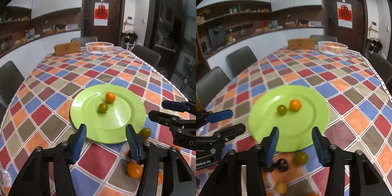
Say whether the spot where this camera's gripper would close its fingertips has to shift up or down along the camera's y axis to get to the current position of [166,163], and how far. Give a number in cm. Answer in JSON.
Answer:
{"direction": "down", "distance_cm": 1.8}

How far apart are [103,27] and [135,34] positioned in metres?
0.786

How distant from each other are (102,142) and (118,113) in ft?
0.350

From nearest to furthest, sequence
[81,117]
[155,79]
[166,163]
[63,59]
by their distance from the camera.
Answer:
1. [166,163]
2. [81,117]
3. [155,79]
4. [63,59]

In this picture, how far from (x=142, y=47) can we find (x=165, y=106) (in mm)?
771

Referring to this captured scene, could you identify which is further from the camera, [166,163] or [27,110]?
[27,110]

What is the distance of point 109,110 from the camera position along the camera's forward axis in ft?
0.893

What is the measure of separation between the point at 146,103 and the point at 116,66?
0.316 metres

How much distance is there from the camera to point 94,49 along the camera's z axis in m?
0.737

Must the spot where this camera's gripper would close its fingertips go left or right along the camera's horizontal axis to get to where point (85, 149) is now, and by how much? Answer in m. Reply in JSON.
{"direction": "left", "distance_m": 0.042}

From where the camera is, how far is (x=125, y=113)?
0.262m

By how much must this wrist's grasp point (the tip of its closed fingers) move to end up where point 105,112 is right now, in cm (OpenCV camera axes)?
(1.1, -0.1, 13.6)

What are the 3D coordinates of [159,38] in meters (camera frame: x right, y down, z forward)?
(1.704, -1.762, 1.812)

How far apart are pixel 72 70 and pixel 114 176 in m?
0.500

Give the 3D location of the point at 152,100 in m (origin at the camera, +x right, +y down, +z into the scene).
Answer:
(0.208, 0.009, 0.310)

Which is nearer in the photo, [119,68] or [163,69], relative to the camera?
[119,68]

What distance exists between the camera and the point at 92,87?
1.083ft

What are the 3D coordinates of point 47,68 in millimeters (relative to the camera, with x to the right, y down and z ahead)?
(-347, -202, 542)

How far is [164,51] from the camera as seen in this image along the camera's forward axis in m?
1.591

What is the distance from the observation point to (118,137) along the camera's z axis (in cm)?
19.5

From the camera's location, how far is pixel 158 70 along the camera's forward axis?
5.966 feet

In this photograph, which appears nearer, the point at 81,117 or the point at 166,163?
the point at 166,163

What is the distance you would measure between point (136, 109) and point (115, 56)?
0.563 meters

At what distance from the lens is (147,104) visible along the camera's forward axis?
0.966 feet

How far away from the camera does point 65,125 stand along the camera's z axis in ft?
0.784

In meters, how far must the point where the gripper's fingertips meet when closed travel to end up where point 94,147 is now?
0.101

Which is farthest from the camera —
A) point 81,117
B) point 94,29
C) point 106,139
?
point 94,29
